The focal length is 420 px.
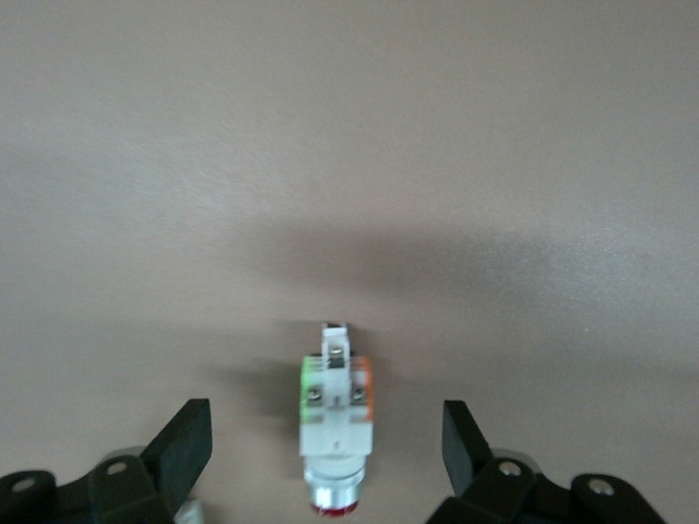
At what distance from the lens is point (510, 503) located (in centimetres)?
9.3

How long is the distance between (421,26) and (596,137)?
10.3 centimetres

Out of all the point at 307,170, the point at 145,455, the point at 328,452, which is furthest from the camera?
the point at 307,170

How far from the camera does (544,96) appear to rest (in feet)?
0.675

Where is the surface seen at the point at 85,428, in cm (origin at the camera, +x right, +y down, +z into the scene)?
(-13.2, 8.0, 20.7)

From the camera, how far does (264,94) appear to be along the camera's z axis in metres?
0.197

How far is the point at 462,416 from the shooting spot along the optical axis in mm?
138

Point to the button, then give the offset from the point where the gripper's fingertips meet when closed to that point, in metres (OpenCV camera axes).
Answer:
(335, 420), offset (0.003, 0.003, 0.016)

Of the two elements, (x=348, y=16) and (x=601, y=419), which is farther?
(x=601, y=419)

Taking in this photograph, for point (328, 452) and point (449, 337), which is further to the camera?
point (449, 337)

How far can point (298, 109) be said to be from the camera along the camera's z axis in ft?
0.651

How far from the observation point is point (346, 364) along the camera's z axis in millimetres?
189

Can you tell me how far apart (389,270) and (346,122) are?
0.074 m

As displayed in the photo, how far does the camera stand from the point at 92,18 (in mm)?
188

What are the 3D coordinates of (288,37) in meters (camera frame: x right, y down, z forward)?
(-0.030, -0.106, 0.195)

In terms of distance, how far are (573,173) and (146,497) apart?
0.718ft

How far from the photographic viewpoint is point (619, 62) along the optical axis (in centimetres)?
20.7
